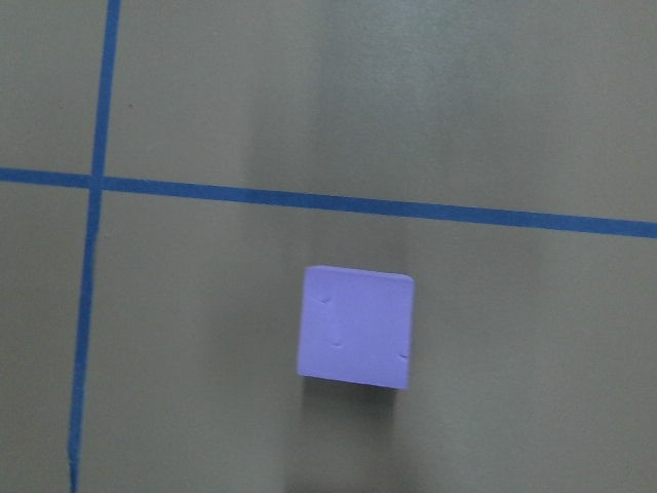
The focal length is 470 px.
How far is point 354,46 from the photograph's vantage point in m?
0.325

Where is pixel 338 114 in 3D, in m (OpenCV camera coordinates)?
(0.007, -0.090, 0.326)

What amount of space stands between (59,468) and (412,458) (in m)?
0.254

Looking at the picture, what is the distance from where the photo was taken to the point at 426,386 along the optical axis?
0.317 metres

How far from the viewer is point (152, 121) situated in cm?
34.0

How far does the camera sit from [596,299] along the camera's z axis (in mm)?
306

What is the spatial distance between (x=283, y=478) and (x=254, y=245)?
161 mm

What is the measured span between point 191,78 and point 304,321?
196mm

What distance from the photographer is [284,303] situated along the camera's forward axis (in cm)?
32.7

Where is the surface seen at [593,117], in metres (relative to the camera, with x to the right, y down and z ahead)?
(0.173, -0.083, 0.308)

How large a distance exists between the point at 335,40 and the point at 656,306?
27.5cm

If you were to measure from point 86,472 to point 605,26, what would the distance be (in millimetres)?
472

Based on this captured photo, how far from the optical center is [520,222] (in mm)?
312

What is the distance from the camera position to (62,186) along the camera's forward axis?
0.346 meters

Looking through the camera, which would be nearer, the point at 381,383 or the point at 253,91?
the point at 381,383

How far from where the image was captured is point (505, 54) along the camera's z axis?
0.315 meters

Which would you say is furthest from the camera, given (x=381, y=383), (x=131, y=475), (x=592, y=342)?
(x=131, y=475)

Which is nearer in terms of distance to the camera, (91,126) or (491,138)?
(491,138)

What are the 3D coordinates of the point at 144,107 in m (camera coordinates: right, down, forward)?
(-0.133, -0.099, 0.341)

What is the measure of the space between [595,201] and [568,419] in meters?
0.143

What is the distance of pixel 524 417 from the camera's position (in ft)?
1.017

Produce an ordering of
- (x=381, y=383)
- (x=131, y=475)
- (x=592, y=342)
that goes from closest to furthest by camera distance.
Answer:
1. (x=381, y=383)
2. (x=592, y=342)
3. (x=131, y=475)
